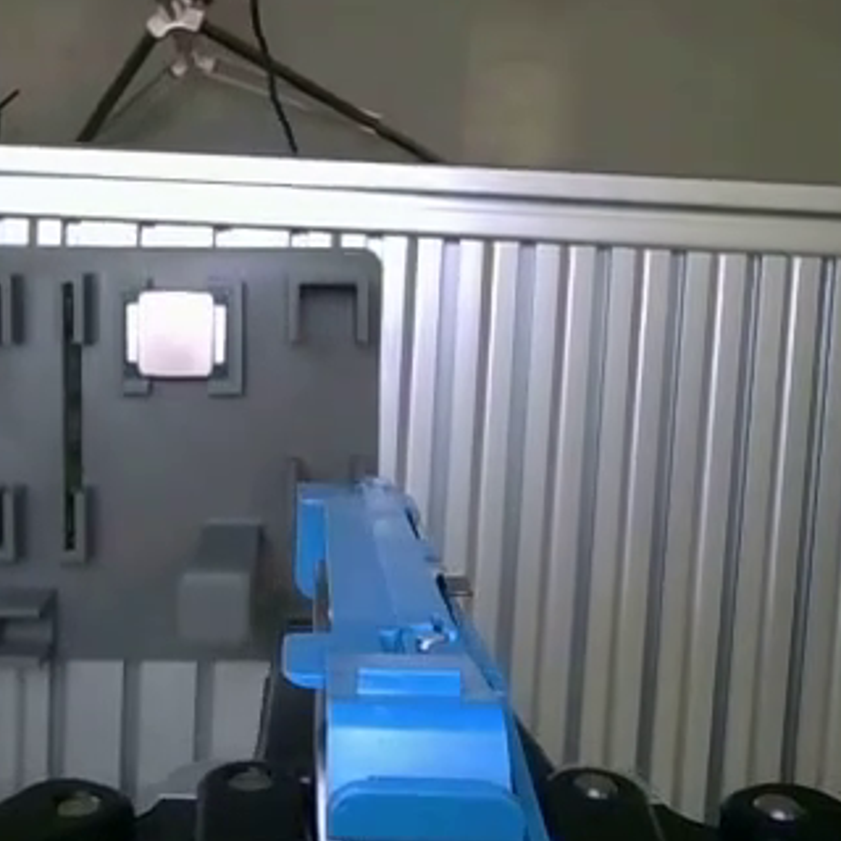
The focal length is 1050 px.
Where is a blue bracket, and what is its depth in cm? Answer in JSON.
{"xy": [424, 755], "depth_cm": 11.2}
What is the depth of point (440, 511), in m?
0.549
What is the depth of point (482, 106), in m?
1.331
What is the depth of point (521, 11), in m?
1.333
